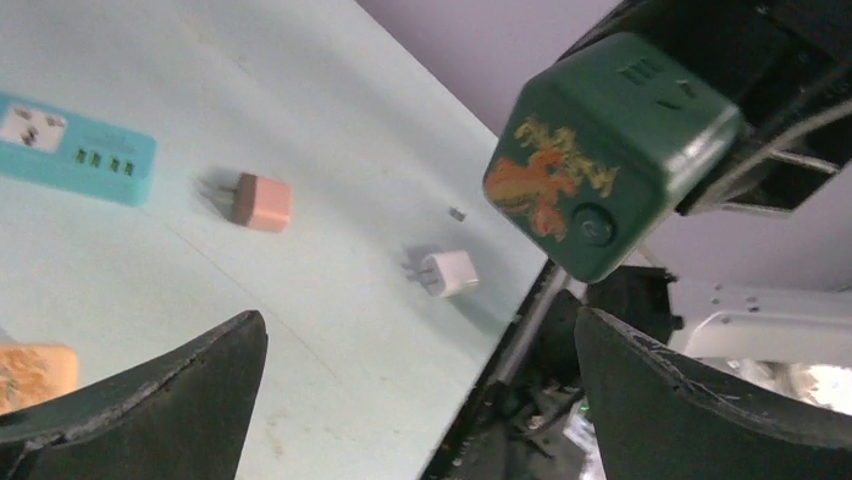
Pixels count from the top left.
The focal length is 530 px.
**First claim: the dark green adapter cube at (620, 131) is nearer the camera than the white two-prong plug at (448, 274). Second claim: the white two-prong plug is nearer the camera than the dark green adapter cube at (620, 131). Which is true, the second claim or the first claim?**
the first claim

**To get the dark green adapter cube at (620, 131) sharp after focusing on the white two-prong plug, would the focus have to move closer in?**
yes

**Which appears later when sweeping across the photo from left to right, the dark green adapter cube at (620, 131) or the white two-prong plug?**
the dark green adapter cube

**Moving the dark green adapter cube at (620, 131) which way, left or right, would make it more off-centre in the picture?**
right

